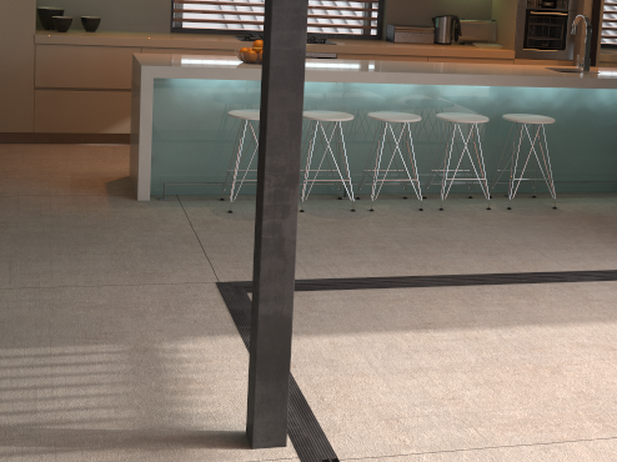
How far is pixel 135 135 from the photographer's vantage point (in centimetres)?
762

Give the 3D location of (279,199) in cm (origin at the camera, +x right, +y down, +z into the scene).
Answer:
(-10, -11, 371)

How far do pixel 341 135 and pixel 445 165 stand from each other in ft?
2.54

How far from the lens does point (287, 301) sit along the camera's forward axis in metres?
3.81

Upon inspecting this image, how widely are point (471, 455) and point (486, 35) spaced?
272 inches

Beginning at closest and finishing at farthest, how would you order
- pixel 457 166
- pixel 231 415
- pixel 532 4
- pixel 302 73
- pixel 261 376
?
1. pixel 302 73
2. pixel 261 376
3. pixel 231 415
4. pixel 457 166
5. pixel 532 4

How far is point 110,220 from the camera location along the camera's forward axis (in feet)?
22.6

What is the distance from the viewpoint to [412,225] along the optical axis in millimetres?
7093

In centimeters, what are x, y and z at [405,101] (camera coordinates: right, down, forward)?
(69, -92, 783)

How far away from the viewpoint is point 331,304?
5549mm

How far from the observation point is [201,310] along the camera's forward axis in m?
5.32

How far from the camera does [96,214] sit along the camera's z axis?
23.0 feet

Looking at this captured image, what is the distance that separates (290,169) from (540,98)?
15.7 ft

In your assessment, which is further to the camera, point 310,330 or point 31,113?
point 31,113

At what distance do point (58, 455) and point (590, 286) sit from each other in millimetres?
3241

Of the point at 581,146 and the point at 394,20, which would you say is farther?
the point at 394,20

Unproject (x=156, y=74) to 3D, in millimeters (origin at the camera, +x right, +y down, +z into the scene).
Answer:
(-989, -1025, 7228)

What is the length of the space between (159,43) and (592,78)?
141 inches

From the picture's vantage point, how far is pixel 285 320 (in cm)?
383

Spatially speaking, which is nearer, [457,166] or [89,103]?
[457,166]

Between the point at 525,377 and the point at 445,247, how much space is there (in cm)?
197

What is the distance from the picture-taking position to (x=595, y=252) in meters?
6.62

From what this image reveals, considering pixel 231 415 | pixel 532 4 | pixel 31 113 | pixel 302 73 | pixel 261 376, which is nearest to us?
pixel 302 73
